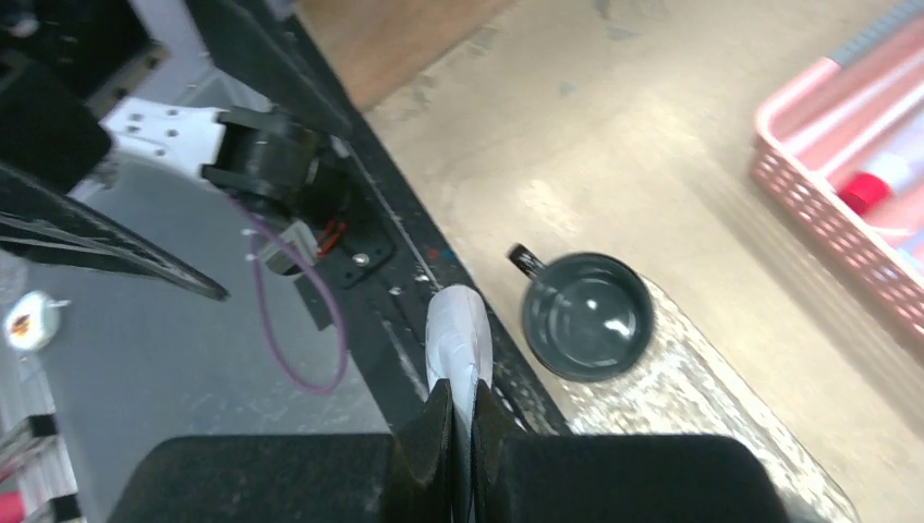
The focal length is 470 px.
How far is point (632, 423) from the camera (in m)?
0.385
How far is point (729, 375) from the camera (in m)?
0.371
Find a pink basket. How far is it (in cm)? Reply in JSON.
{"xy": [793, 177], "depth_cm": 32.6}
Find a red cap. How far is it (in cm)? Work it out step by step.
Pixel: (867, 190)
Edge pixels: (852, 179), (876, 204)
Span in pixels = √((876 − 852)² + (204 − 179)²) = 35 px
True span ≈ 2.4 cm
Depth = focal length × true span / span in pixels = 470 × 2.4 / 35 = 32.2 cm
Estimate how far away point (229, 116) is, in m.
0.380
